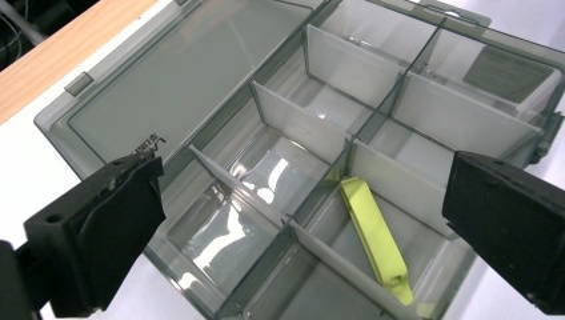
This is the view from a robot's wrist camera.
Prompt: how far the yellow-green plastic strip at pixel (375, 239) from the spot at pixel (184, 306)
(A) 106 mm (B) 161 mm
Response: (A)

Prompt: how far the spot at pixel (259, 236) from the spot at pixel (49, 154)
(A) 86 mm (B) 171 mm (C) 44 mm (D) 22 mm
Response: (B)

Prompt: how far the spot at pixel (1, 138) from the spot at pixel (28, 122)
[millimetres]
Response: 22 mm

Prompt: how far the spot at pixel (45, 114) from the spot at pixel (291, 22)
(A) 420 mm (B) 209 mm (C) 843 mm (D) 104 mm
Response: (B)

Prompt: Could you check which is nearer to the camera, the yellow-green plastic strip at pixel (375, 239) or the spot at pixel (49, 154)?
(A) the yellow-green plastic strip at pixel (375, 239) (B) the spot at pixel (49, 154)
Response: (A)

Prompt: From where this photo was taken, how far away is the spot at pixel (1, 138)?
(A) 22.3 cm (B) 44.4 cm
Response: (A)

